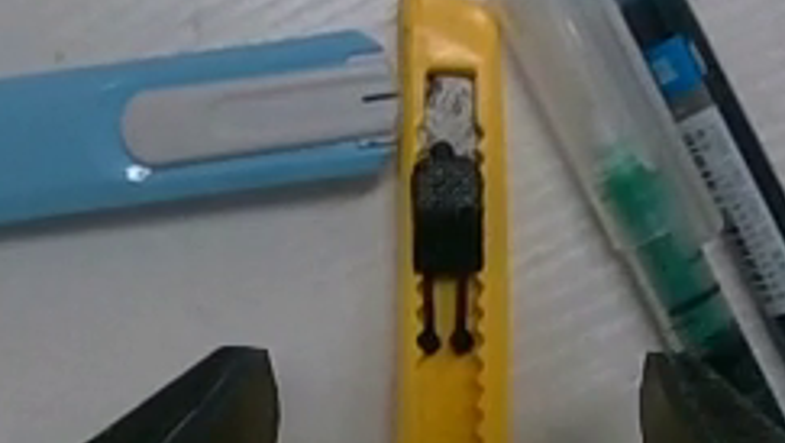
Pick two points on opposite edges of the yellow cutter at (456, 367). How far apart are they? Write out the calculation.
Physical size ≈ 1.4 cm
Endpoints: (402, 367), (508, 367)
Size in pixels = 508 - 402 = 106 px
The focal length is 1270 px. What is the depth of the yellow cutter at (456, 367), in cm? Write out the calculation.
Depth = focal length * physical size / size in pixels = 1270 * 1.4 / 106 = 16.8 cm
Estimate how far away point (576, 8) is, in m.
0.166
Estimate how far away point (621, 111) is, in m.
0.168
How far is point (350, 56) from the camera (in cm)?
16.0
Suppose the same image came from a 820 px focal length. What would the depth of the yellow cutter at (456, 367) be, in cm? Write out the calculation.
Depth = focal length * physical size / size in pixels = 820 * 1.4 / 106 = 10.8 cm
